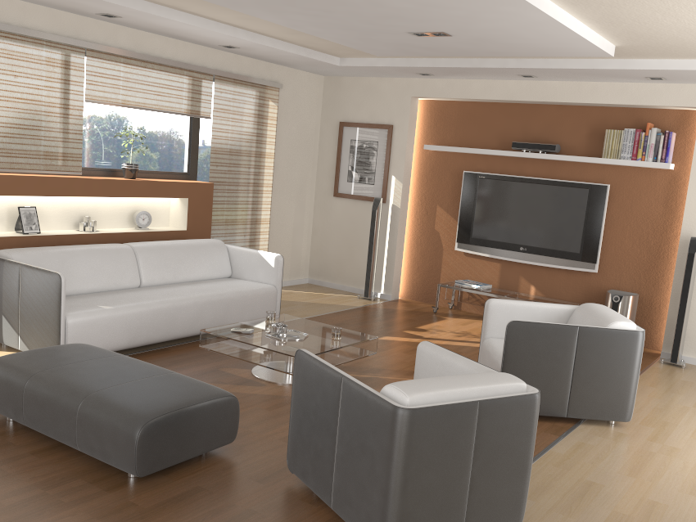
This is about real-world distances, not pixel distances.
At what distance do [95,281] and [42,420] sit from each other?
217 centimetres

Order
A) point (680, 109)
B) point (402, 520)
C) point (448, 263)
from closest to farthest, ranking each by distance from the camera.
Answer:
point (402, 520) < point (680, 109) < point (448, 263)

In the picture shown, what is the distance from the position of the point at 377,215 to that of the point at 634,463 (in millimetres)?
4621

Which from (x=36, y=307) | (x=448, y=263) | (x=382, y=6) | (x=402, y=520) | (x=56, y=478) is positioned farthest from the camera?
(x=448, y=263)

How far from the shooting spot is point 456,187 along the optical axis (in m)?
8.10

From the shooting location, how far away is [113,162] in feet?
22.3

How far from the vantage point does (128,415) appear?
3.33m

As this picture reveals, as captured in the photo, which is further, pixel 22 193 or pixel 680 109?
pixel 680 109

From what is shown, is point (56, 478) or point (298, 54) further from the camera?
point (298, 54)

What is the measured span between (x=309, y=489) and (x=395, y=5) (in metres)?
2.88

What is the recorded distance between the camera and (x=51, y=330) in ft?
15.9

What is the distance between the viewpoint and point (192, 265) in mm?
6486

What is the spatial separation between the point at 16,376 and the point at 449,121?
5595 millimetres

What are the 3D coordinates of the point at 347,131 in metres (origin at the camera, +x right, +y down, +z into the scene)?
(0.00, -1.52, 8.58)

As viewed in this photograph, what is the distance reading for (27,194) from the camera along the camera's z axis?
5.79 m

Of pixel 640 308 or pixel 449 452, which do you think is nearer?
pixel 449 452

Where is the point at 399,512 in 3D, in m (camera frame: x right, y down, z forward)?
(0.20, 0.97, 2.76)

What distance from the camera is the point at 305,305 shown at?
768 centimetres

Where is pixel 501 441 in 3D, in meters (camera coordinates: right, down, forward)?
(0.64, 0.75, 2.97)

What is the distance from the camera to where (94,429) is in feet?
11.2

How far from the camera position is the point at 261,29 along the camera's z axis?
20.9ft

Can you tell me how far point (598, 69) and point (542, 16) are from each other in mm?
2018

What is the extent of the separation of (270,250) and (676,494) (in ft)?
18.2
